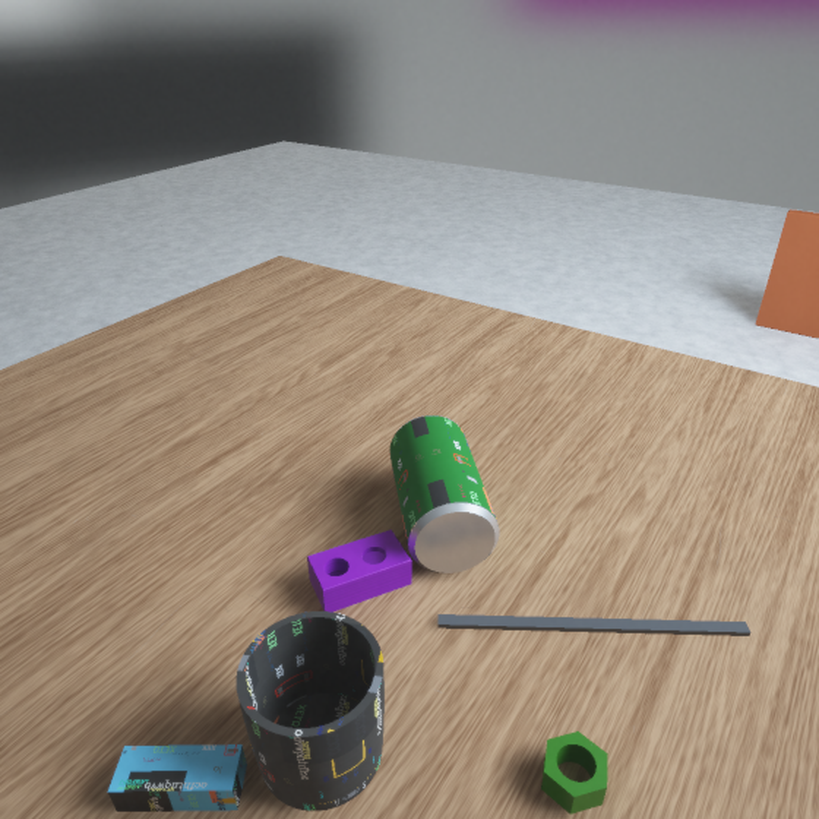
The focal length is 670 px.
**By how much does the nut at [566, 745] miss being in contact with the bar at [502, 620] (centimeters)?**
8

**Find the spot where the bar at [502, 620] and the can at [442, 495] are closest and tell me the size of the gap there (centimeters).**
4

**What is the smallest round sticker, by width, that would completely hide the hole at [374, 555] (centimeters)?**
2

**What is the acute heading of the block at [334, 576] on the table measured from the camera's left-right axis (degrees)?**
25

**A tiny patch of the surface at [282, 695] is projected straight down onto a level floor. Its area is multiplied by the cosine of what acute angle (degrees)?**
87

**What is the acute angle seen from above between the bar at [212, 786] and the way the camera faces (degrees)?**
90

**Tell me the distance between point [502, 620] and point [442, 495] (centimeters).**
9

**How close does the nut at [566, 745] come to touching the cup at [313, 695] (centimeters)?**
9

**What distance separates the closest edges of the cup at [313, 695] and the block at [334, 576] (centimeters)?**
6

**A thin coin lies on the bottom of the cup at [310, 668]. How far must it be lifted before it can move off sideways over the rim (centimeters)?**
6

